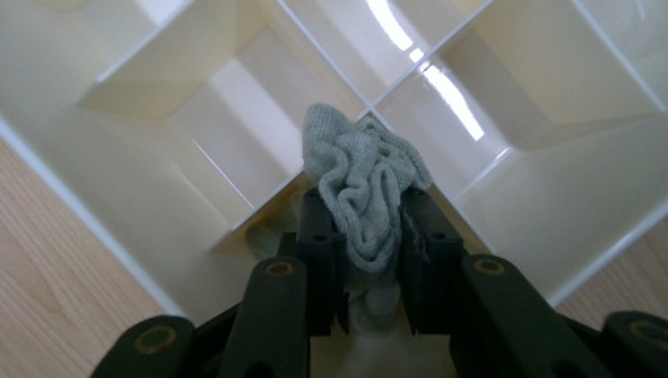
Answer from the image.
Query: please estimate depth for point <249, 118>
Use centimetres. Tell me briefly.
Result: The z-distance from the camera to point <249, 118> is 14.6 centimetres.
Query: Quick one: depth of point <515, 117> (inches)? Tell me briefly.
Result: The depth of point <515, 117> is 5.7 inches.
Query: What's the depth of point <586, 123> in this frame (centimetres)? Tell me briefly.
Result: The z-distance from the camera to point <586, 123> is 12.7 centimetres.
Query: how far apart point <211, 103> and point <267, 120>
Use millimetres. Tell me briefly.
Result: Point <211, 103> and point <267, 120> sit about 25 millimetres from each other.
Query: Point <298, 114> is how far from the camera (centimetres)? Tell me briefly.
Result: In camera coordinates, point <298, 114> has a depth of 14.5 centimetres.
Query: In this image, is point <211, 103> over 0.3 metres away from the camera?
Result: No.
